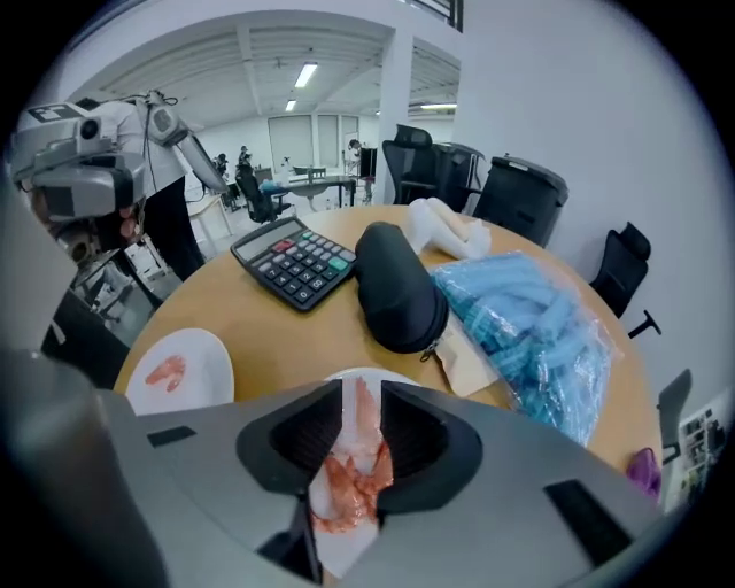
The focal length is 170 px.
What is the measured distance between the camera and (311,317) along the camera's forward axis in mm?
175

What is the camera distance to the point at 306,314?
0.583 ft

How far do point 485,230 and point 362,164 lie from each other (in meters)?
2.62

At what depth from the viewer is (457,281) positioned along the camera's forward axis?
169 millimetres

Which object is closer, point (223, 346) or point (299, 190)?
point (223, 346)

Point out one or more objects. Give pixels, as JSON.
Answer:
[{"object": "pink shrimp", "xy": [350, 464]}]

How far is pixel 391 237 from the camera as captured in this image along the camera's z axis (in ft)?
0.55

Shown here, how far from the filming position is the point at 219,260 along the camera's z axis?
0.804ft

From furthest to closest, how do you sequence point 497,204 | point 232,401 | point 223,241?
point 223,241
point 497,204
point 232,401

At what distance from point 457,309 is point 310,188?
1.87 m

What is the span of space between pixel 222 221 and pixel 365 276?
10.892 feet

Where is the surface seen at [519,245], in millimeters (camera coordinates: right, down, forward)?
(403, -132, 351)

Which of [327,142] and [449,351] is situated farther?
[327,142]

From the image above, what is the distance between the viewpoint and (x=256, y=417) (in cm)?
5.6

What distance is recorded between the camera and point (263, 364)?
0.444 feet

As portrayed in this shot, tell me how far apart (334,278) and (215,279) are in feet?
0.61

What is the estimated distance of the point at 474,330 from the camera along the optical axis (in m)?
0.14

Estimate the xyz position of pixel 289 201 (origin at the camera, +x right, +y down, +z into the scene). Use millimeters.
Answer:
(-1028, -1303, 2106)
